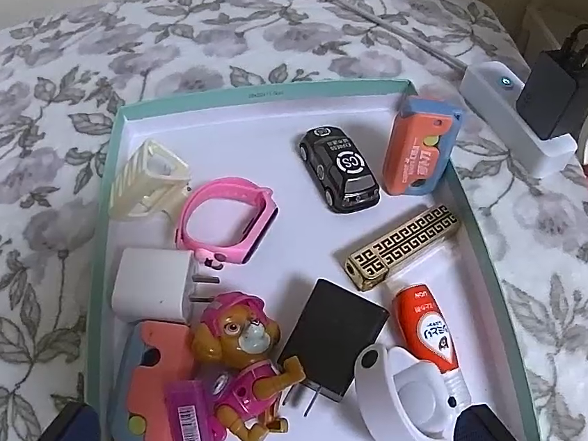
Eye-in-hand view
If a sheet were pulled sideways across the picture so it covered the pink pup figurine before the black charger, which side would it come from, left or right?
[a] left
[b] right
[a] left
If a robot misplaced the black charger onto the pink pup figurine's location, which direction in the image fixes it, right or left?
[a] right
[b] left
[a] right
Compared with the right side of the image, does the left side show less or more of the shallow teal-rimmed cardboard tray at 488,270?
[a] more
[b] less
[b] less
